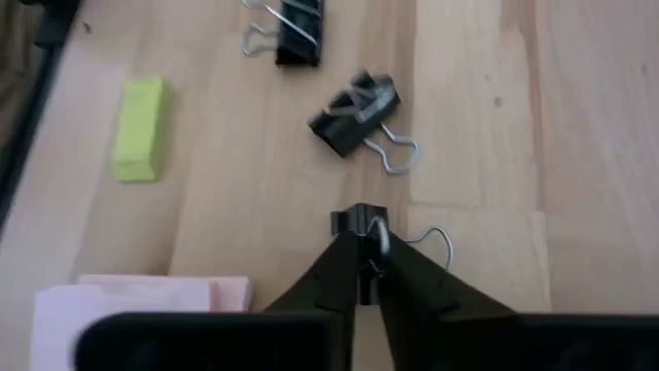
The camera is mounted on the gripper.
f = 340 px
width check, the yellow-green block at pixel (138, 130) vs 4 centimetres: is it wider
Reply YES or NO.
NO

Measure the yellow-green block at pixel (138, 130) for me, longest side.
The estimate for the length of the yellow-green block at pixel (138, 130) is 4.8 centimetres.

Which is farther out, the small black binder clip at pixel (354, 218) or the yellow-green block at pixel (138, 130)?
From the camera's viewpoint, the farther of the small black binder clip at pixel (354, 218) and the yellow-green block at pixel (138, 130) is the yellow-green block.

